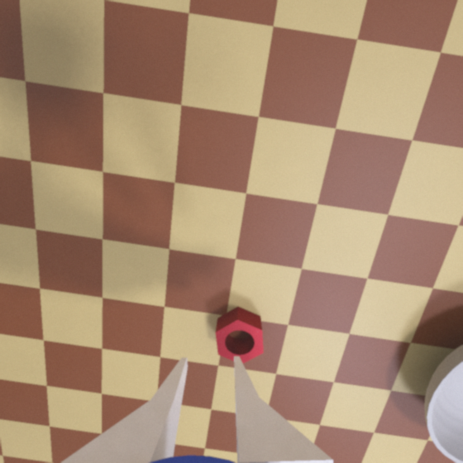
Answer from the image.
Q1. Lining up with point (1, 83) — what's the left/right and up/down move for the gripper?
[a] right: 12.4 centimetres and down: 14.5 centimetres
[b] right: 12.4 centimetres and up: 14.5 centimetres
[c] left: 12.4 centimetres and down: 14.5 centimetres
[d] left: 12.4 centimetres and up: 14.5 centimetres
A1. [d] left: 12.4 centimetres and up: 14.5 centimetres

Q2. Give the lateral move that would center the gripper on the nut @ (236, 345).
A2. Right: 1.5 centimetres.

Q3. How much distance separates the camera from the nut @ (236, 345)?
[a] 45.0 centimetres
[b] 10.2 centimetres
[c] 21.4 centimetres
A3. [c] 21.4 centimetres

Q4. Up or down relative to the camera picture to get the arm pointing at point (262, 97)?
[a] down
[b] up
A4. [b] up

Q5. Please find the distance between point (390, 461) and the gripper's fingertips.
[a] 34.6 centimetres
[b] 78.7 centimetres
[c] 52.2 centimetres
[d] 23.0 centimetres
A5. [d] 23.0 centimetres

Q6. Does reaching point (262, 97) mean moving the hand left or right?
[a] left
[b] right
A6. [b] right

